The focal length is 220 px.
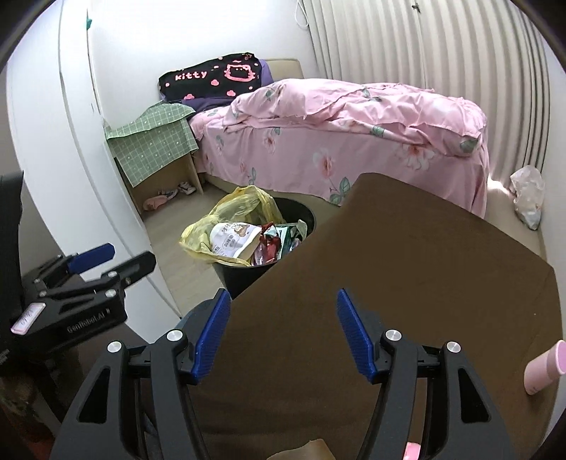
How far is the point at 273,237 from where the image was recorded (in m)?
0.372

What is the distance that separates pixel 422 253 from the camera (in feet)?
0.898

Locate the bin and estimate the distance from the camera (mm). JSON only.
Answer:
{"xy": [240, 276], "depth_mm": 327}

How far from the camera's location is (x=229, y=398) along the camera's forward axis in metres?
0.161

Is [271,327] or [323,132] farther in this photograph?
[323,132]

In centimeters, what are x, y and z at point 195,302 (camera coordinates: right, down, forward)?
(-39.5, 28.7, 89.4)

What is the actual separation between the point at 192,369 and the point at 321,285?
0.209m

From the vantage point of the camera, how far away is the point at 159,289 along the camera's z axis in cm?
73.5

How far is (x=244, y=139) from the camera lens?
993mm

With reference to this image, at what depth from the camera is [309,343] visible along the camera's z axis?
202mm

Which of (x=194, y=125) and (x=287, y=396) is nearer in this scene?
(x=287, y=396)

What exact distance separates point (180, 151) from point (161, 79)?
2.586 ft

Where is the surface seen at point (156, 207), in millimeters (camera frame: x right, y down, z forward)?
(-1133, -269, 1702)

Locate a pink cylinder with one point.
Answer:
(546, 368)

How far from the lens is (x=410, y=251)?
279mm

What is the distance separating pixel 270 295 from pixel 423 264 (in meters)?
0.213

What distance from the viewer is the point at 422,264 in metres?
0.259

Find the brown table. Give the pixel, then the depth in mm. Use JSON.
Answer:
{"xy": [424, 276], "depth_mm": 245}

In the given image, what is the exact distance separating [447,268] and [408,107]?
418 mm
